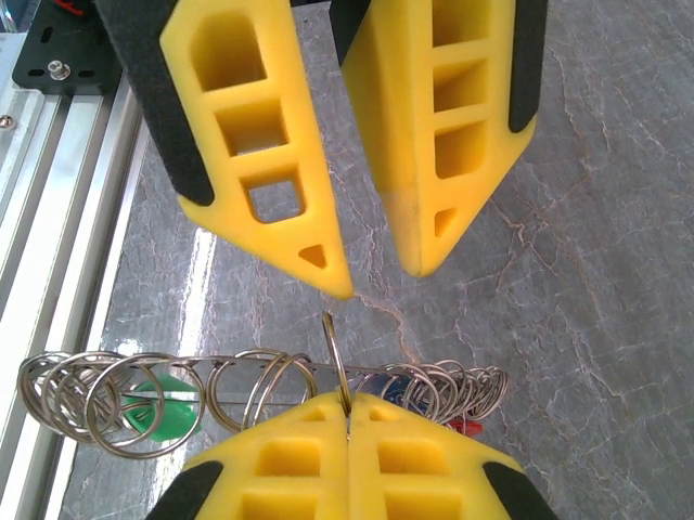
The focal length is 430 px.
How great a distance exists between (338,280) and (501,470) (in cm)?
4.3

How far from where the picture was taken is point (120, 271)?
0.822ft

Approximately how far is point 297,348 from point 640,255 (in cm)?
21.0

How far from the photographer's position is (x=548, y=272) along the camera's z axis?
249 millimetres

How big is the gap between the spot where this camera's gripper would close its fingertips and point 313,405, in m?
0.014

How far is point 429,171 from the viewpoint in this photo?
0.081 m

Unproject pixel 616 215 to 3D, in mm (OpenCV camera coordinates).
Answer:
(165, -26, 262)

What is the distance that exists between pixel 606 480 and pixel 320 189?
0.742 feet

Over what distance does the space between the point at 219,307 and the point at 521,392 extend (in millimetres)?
173

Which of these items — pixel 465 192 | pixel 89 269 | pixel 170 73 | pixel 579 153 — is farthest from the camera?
pixel 579 153

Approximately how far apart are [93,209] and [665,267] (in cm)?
35.2

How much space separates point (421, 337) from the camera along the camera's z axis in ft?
0.774

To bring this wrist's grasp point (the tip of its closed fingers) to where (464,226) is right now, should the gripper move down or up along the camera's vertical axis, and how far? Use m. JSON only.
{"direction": "up", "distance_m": 0.041}

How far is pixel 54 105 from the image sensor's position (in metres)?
0.295

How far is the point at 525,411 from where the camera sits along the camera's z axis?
0.727 feet

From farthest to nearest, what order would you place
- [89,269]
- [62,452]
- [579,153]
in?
[579,153]
[89,269]
[62,452]

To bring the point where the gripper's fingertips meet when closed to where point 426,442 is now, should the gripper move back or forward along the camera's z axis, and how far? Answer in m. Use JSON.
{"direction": "back", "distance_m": 0.023}

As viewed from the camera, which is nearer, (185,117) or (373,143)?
(185,117)

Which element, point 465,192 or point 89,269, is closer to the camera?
point 465,192

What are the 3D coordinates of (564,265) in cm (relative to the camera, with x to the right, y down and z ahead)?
(12.6, 0.6, 25.0)

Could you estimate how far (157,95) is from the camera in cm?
6.3

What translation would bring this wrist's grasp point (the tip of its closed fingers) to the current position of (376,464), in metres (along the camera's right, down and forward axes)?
(0.003, -0.004, -0.030)

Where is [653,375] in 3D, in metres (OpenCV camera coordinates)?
(0.164, 0.065, 0.228)

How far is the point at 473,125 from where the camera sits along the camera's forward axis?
82 mm

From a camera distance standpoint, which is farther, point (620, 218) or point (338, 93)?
point (338, 93)

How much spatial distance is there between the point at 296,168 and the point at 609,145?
0.921 feet

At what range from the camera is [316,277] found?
84mm
